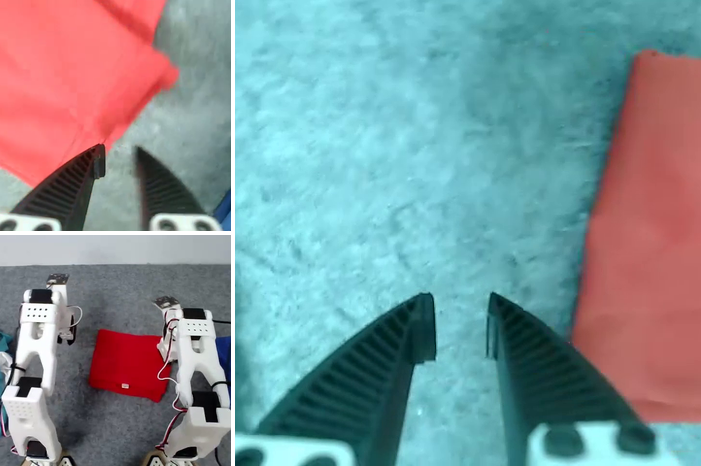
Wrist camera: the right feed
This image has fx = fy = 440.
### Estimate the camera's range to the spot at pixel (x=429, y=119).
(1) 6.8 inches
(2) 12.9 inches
1

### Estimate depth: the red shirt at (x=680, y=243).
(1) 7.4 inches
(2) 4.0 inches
1

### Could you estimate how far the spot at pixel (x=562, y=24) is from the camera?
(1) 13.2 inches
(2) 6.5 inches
2

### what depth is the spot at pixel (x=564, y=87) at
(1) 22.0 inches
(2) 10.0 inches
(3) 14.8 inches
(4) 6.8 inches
4

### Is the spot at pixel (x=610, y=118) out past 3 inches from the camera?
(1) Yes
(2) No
1

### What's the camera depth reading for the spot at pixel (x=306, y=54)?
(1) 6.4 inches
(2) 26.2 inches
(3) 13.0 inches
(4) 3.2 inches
1

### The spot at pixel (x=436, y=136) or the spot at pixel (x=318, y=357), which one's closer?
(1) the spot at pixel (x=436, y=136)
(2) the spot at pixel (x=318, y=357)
1

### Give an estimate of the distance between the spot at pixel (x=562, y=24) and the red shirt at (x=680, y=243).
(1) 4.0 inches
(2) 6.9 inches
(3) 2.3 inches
1

